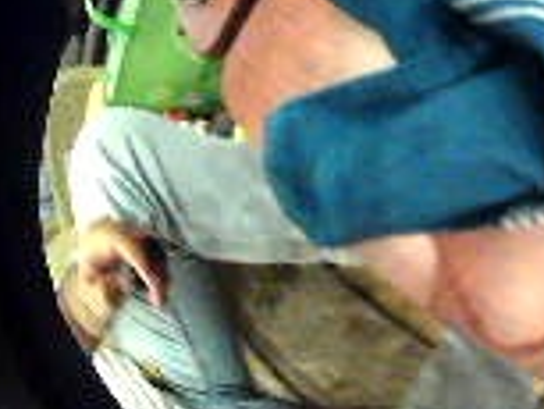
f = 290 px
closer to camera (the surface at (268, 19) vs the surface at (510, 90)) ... the surface at (510, 90)
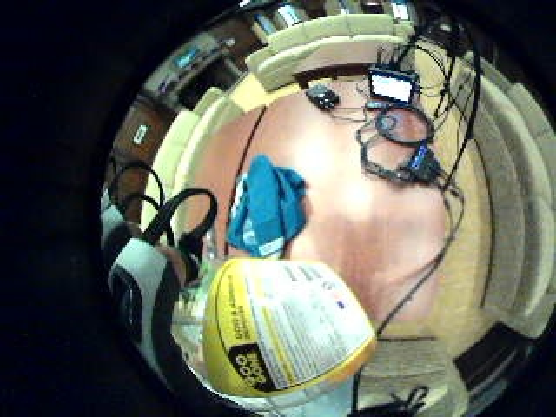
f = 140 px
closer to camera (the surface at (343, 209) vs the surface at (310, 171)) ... the surface at (343, 209)
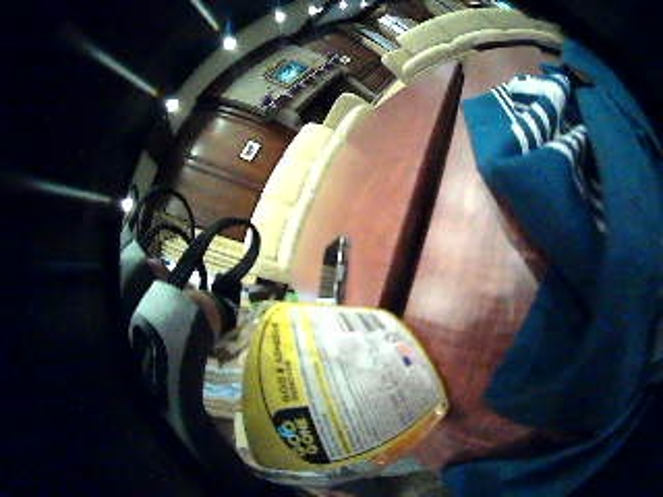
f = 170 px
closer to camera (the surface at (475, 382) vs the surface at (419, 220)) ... the surface at (475, 382)
